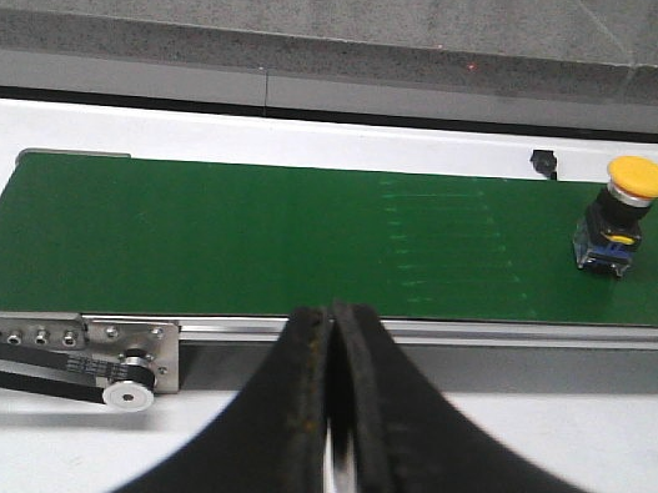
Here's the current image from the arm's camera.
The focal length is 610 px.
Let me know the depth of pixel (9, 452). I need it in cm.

35.3

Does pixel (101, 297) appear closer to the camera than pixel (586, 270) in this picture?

Yes.

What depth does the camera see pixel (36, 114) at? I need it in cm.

59.8

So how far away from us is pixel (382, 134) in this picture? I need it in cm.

64.3

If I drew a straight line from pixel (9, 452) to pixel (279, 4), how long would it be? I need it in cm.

47.3

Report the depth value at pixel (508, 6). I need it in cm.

69.6

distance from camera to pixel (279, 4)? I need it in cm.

62.5

